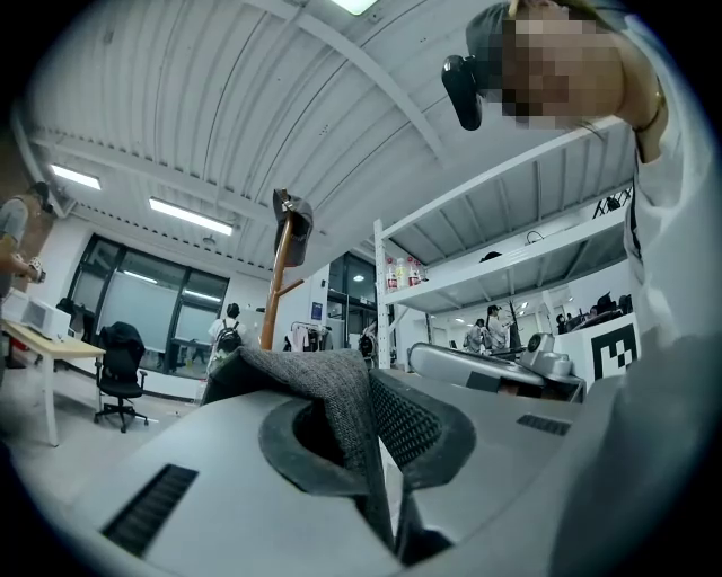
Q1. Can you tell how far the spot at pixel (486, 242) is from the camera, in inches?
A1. 42 inches

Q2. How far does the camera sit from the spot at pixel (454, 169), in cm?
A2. 136 centimetres

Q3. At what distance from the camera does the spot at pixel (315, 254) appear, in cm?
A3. 289 centimetres

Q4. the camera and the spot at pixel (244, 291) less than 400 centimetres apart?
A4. yep

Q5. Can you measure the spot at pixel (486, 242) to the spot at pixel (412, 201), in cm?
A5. 119 centimetres

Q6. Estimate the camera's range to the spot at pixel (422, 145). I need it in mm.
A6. 1332 millimetres

